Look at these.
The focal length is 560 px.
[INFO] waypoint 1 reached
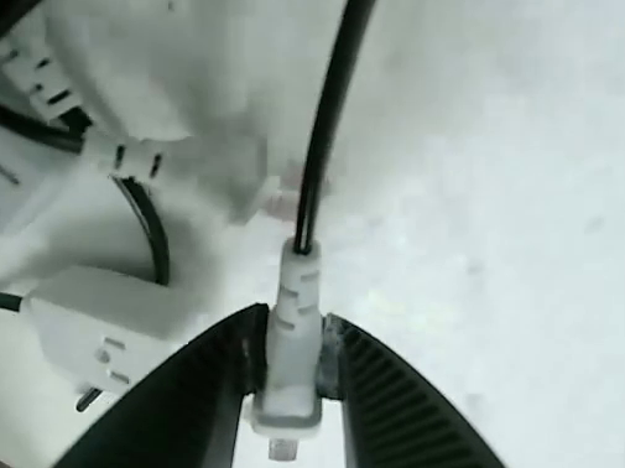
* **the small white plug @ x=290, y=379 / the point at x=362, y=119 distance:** 5.9 cm.
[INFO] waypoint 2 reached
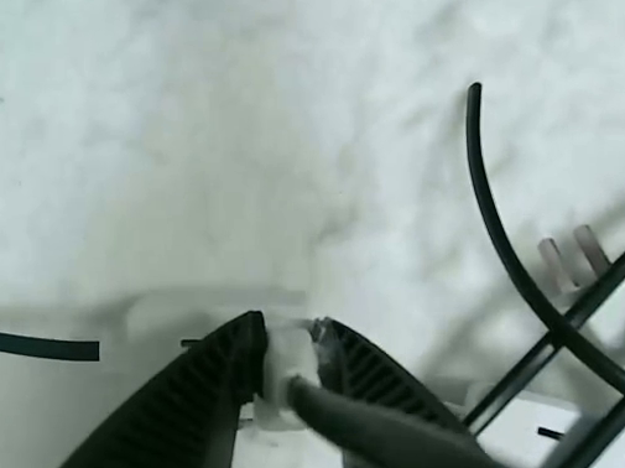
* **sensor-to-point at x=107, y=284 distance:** 15.6 cm.
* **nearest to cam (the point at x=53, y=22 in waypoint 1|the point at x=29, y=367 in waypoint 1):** The point at x=53, y=22 in waypoint 1.
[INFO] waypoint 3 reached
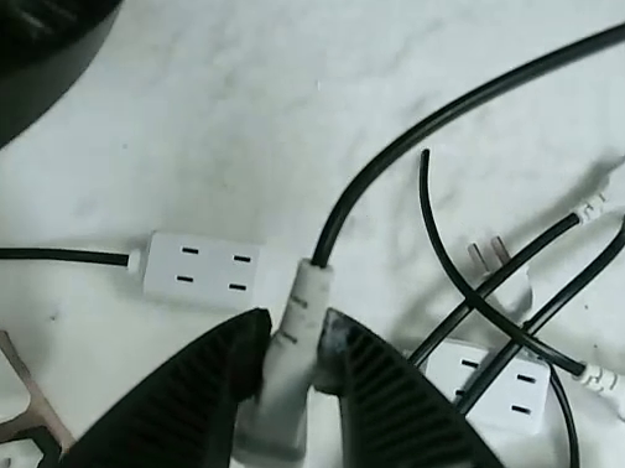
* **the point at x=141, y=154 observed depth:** 26.0 cm.
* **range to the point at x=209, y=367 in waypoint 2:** 11.0 cm.
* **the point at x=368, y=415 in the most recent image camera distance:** 9.7 cm.
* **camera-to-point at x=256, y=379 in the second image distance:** 12.2 cm.
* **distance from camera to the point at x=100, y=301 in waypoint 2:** 15.6 cm.
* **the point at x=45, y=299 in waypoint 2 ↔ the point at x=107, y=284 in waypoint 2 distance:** 1.7 cm.
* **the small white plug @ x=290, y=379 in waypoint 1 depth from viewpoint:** 11.5 cm.
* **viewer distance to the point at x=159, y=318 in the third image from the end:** 14.4 cm.
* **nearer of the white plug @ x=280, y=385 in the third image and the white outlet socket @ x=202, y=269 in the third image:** The white plug.
